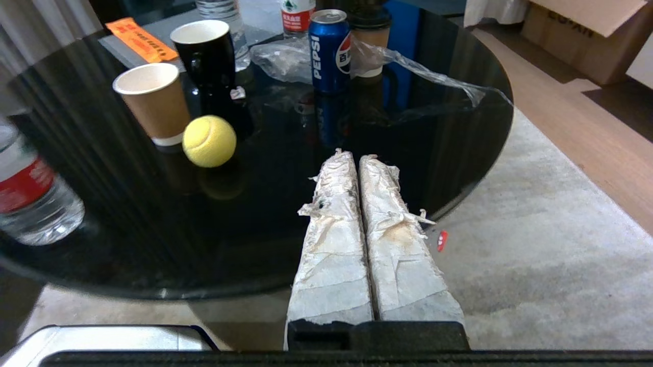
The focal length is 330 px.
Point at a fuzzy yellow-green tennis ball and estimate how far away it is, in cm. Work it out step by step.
Position in the image: (209, 134)
Edge pixels: (183, 137), (235, 145)
Span in the image = sqrt((235 - 183)^2 + (145 - 137)^2) = 53 px
True span ≈ 6.3 cm
Depth = focal length * true span / span in the image = 330 * 6.3 / 53 = 39.2 cm
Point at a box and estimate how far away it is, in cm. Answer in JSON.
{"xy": [593, 32], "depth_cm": 129.2}
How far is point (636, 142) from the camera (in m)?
1.082
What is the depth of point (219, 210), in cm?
39.2
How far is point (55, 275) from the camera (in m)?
0.338
